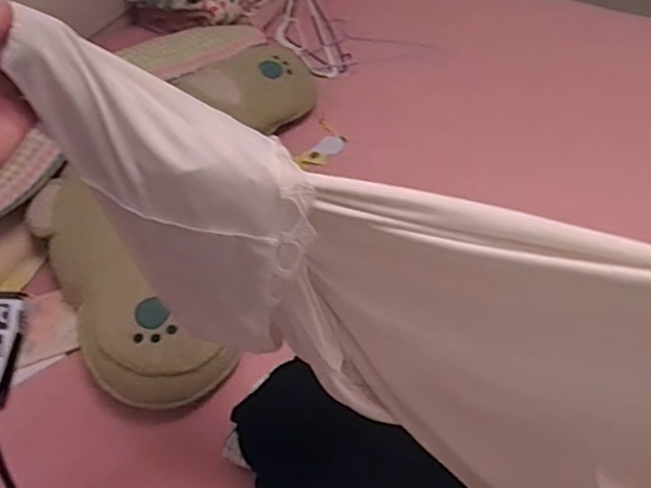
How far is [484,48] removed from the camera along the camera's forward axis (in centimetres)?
162.8

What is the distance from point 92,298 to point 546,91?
127.9cm

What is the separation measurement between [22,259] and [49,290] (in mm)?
82

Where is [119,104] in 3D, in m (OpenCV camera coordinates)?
(-0.142, -0.097, 0.421)

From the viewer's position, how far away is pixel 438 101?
162.6 cm

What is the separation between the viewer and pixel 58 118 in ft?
1.43

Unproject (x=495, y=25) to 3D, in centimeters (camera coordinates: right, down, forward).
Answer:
(45.8, -59.1, 161.6)

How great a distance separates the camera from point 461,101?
1644 millimetres

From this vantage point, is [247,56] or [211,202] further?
[247,56]

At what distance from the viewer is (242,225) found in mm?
460

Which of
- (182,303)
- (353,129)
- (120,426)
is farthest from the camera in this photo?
(353,129)

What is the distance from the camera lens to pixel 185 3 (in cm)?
154.8

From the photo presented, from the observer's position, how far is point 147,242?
51.7cm

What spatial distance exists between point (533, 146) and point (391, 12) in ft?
1.79

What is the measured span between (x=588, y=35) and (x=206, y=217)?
1.48 m

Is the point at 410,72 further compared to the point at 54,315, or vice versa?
the point at 410,72

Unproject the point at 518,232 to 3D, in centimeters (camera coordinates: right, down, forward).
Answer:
(13.3, -0.9, 41.9)

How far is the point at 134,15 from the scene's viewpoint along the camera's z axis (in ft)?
5.44

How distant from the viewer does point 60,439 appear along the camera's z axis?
97.5 cm

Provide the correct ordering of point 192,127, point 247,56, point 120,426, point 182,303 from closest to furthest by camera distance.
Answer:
point 192,127 < point 182,303 < point 120,426 < point 247,56

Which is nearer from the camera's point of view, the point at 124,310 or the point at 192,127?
the point at 192,127

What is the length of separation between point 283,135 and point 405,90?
0.41 metres

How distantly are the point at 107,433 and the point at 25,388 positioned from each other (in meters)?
0.17
